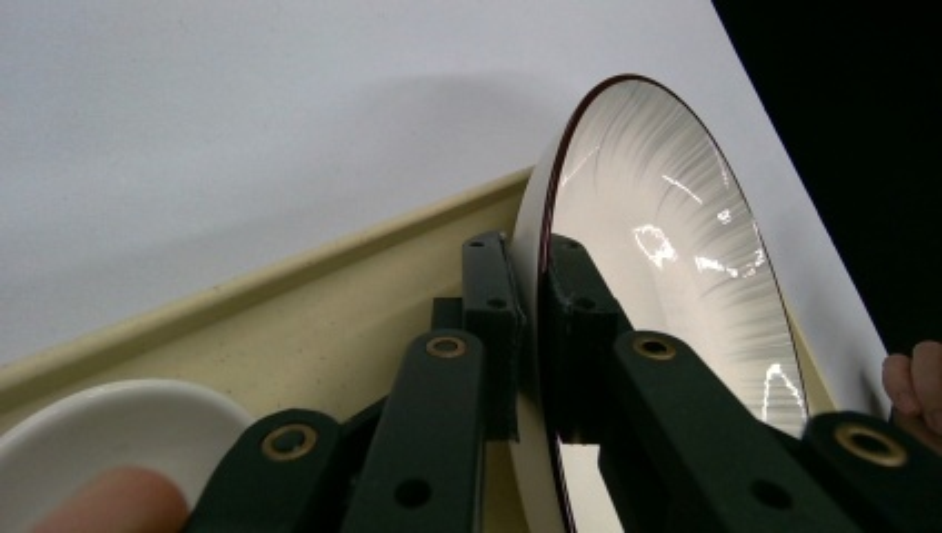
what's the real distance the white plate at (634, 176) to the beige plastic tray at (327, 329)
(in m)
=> Best guess: 0.135 metres.
